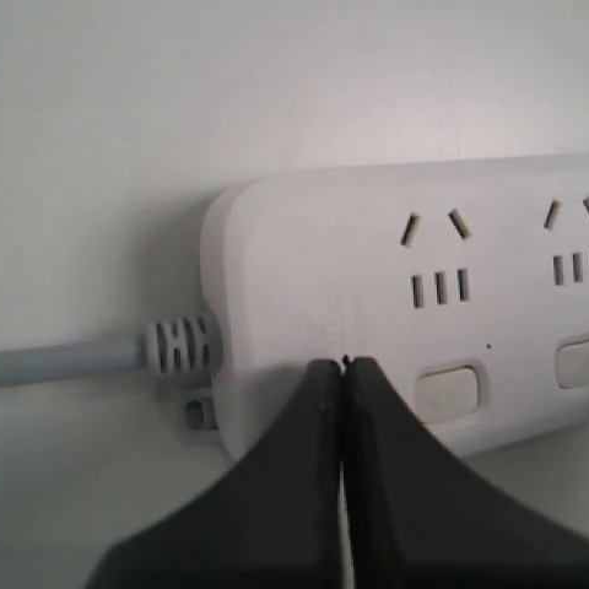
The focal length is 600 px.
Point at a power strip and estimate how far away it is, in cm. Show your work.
Location: (531, 295)
Edges: (462, 163), (479, 449)
Apparent size = sqrt((479 - 462)**2 + (449 - 163)**2) = 287 px
Real size ~ 7.0 cm
Distance from the camera = focal length * real size / apparent size = 600 * 7.0 / 287 = 14.6 cm
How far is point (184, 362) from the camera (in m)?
0.130
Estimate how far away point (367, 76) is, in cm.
16.2
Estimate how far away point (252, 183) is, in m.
0.130
